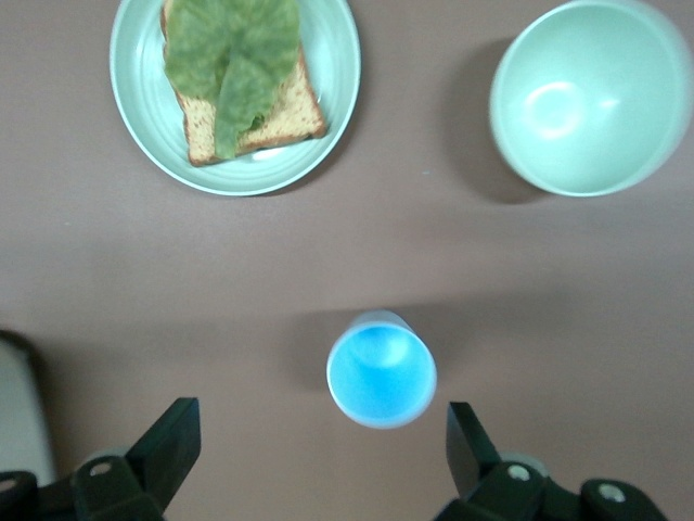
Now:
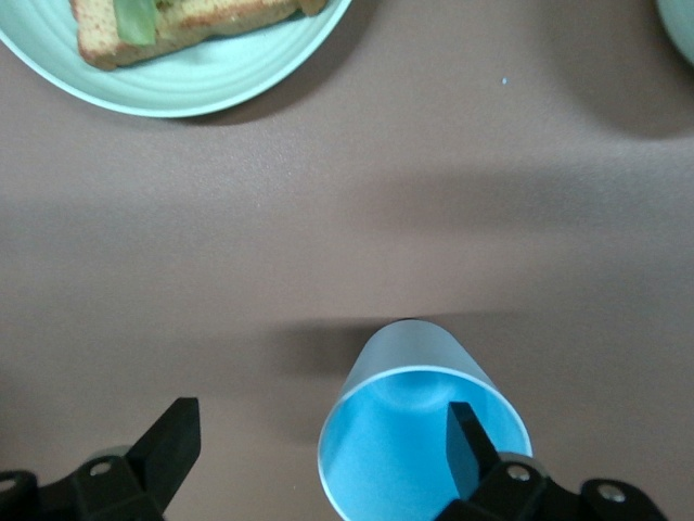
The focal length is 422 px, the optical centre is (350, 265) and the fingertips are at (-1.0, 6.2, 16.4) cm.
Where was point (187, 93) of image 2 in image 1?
[245, 180]
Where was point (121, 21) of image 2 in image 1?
[217, 147]
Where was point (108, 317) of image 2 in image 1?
[187, 312]
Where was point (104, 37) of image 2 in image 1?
[203, 152]
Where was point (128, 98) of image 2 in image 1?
[211, 183]
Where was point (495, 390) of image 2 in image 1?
[422, 344]
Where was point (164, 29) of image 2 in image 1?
[237, 149]
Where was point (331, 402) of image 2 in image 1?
[328, 361]
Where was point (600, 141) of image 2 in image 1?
[479, 204]
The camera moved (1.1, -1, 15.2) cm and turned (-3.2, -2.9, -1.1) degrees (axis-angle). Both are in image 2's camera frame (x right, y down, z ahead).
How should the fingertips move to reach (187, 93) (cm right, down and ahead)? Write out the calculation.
Match in image 1: (245, 180)
Lens distortion: small
With the camera's turn undone = (245, 180) rotated by (3.2, 2.9, 1.1) degrees = (268, 154)
Shift in x = 268 - 187 = 81 px
Pixels from centre = 268 - 350 = -82 px
Depth = (focal length * move right - pixels from centre * move ahead) / shift = (422 * 1.1 - (-82) * 15.2) / 81 = (464.2 - (-1246.4)) / 81 = 1710.6 / 81 = 21.1 cm
Right of the camera ≈ -8.3 cm
Down from the camera ≈ -8.7 cm
Offset = (right, down, depth) - fingertips = (-8.3, -8.7, 21.1) - (-1.0, 6.2, 16.4) = (-7.3, -14.9, 4.7) cm
Between the fingers? no
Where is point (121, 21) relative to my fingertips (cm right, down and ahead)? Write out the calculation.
Match in image 1: (217, 147)
Lens distortion: small
With the camera's turn undone = (217, 147) rotated by (3.2, 2.9, 1.1) degrees = (241, 121)
Shift in x = 241 - 121 = 120 px
Pixels from centre = 241 - 350 = -109 px
Depth = (focal length * move right - pixels from centre * move ahead) / shift = (422 * 1.1 - (-109) * 15.2) / 120 = (464.2 - (-1656.8)) / 120 = 2121 / 120 = 17.7 cm
Right of the camera ≈ -9.7 cm
Down from the camera ≈ -10.4 cm
Offset = (right, down, depth) - fingertips = (-9.7, -10.4, 17.7) - (-1.0, 6.2, 16.4) = (-8.7, -16.6, 1.3) cm
Between the fingers? no
